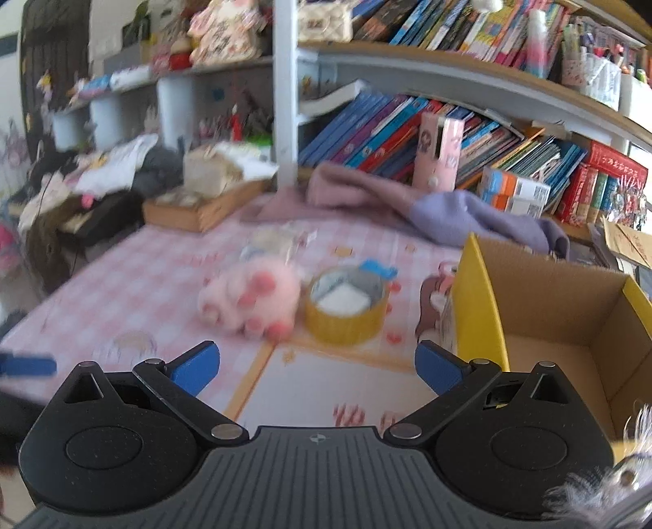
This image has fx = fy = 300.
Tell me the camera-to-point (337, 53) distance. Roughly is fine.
53 cm

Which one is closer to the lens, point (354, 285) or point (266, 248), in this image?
point (354, 285)

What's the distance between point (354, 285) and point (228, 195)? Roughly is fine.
32 cm

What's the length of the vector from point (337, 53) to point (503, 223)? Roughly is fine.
48 cm

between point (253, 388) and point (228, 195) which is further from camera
point (228, 195)

